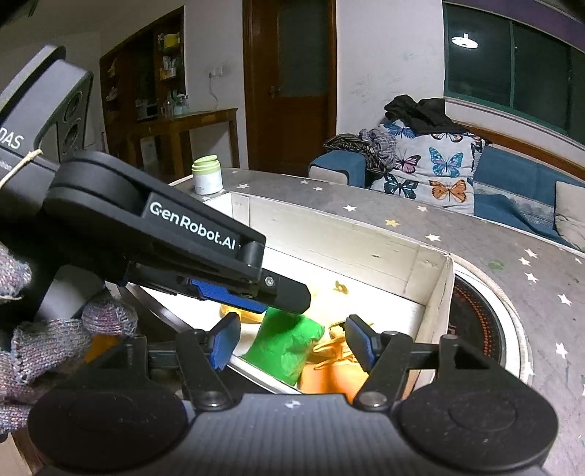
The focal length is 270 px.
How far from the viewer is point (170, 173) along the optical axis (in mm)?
3143

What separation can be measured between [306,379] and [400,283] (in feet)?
0.49

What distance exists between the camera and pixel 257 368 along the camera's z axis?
134 mm

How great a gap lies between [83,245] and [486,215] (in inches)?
64.43

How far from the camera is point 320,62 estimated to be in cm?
183.0

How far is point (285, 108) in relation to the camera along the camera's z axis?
2.22m

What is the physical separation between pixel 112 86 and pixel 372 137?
4076 millimetres

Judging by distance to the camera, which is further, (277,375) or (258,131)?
(258,131)

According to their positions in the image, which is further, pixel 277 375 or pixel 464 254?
pixel 464 254

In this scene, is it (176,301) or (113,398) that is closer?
(113,398)

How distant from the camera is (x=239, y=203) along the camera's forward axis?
13.58 inches

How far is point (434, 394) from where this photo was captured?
52mm

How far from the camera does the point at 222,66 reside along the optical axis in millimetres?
2045

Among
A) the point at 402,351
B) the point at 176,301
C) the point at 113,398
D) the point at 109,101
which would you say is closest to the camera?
the point at 113,398

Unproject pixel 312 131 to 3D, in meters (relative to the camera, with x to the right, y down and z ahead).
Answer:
(0.176, -1.059, 2.197)

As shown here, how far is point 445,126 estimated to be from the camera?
128.0cm

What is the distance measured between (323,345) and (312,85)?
2341 millimetres

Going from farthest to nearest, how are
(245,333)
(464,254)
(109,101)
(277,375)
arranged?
(109,101), (464,254), (245,333), (277,375)

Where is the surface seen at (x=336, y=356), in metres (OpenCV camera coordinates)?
(0.031, 0.072, 0.179)

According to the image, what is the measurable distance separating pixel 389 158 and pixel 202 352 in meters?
1.53

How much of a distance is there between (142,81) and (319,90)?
108.78 inches

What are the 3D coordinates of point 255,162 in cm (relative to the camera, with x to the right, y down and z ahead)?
(-34.5, -86.3, 246.5)

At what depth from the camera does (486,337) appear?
0.728 ft
